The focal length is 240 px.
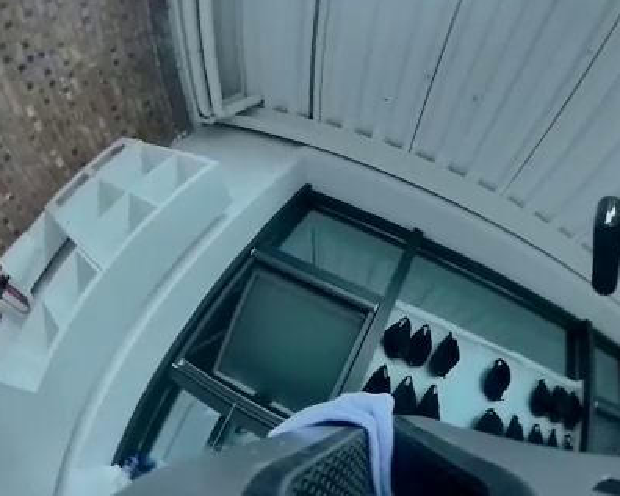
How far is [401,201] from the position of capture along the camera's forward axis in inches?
61.21

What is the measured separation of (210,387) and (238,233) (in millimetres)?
847

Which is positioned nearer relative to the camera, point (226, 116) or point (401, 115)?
point (401, 115)

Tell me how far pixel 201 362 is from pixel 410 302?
1386 mm

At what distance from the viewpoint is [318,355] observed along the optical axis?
4.232 feet

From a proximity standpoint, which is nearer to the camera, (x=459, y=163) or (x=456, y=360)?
(x=456, y=360)

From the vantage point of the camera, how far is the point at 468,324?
4.236 ft

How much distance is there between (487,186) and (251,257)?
166.2 cm

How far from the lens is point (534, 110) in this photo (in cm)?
89.3

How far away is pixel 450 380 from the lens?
102.1 cm

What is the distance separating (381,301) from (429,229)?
2.313ft

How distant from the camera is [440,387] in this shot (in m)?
1.008

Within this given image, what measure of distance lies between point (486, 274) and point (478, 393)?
0.895m

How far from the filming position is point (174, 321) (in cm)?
116.8

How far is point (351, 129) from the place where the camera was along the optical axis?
68.23 inches

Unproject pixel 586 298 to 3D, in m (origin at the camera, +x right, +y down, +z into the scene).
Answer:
(2.023, 0.266, 0.971)

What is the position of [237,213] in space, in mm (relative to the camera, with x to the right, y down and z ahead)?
(-407, -196, 1374)

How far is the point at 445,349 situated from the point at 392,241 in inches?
36.39

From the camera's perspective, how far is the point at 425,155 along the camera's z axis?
1521 mm

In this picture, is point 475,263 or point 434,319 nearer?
point 434,319

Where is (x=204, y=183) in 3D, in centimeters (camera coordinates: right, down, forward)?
(-48.5, -29.8, 110.6)
